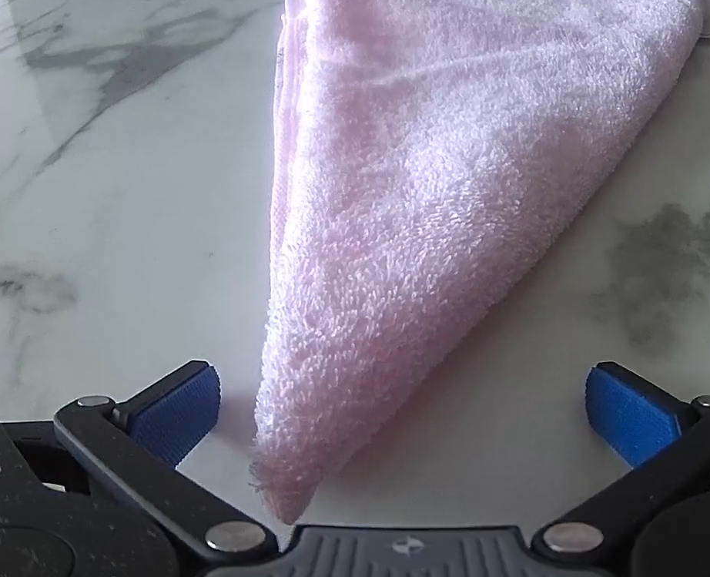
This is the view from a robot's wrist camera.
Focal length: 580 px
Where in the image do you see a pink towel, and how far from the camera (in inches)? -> (431, 152), 7.0 in
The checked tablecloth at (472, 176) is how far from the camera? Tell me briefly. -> I'd need a view that shows the checked tablecloth, and this one doesn't.
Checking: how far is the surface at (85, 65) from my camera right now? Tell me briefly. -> I'd estimate 11.7 in.
